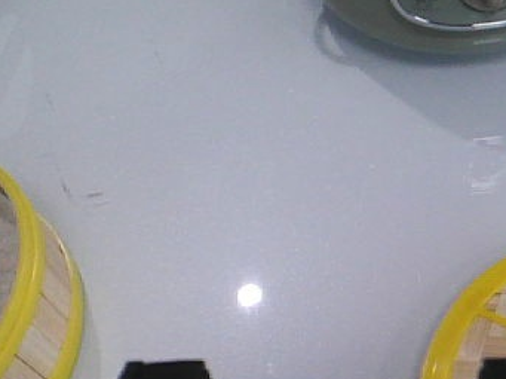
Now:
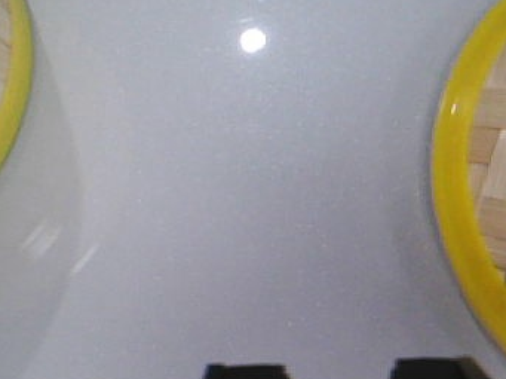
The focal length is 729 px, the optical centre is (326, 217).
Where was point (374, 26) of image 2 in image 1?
[366, 305]
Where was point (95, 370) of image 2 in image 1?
out of view
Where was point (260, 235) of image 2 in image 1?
out of view
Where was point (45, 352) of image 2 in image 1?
out of view
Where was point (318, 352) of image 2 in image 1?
out of view
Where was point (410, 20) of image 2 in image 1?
[395, 301]
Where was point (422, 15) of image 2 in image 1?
[404, 298]
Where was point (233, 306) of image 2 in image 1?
out of view
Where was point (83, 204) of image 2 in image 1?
out of view
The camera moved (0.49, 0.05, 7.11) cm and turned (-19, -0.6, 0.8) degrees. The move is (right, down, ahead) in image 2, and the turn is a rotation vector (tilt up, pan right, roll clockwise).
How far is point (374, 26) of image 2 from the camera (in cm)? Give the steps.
Same point in image 1: (366, 305)
Lens distortion: small
With the camera's turn undone = (366, 305) rotated by (19, 0.6, -0.8) degrees = (374, 60)
Parallax in y = 60 - 26 = 34 px
Pixels from centre = 60 - 217 = -157 px
Depth = (focal length · move down - pixels from centre · move ahead) / parallax = (729 · 0.05 - (-157) · 7.11) / 34 = (36.45 - (-1116.27)) / 34 = 1152.72 / 34 = 33.9 cm
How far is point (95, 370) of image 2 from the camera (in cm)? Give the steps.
Same point in image 1: out of view, so can't triangulate
Depth by eye ≈ 31.2 cm
